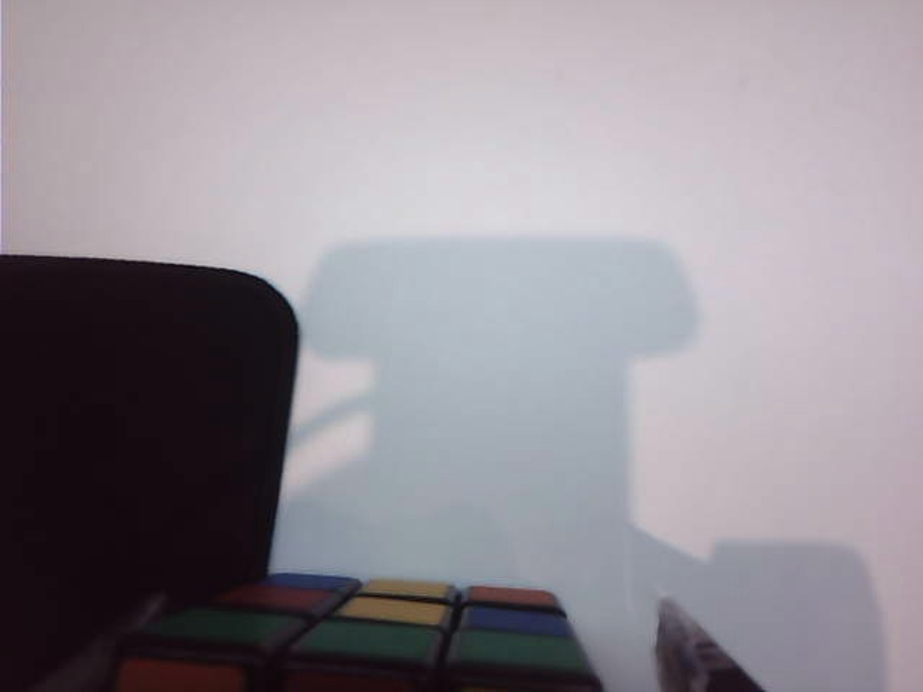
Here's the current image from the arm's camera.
Input: Work out how far the cube seen at (362,635) is from the camera's viewpoint. (in mm) No need to be exact.
Output: Estimated at 89 mm.
Input: How far must I translate sideways so my jaws align with the cube seen at (362,635), in mm? No need to be exact.
Output: Approximately 5 mm to the left.
